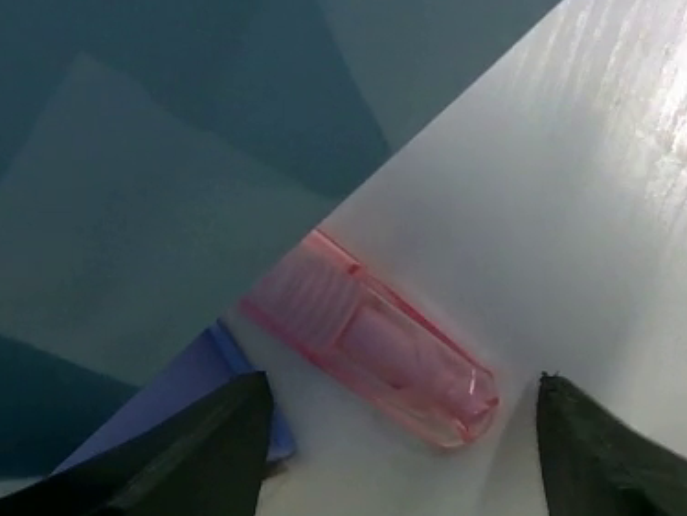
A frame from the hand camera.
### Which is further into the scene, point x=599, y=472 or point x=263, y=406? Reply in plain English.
My answer is point x=263, y=406.

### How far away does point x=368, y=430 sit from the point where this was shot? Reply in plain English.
About 0.165 metres.

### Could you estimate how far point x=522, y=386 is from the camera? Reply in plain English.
Looks like 0.149 metres.

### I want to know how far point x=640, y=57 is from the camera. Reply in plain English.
Approximately 0.143 metres.

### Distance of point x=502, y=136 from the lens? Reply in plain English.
0.156 metres, roughly.

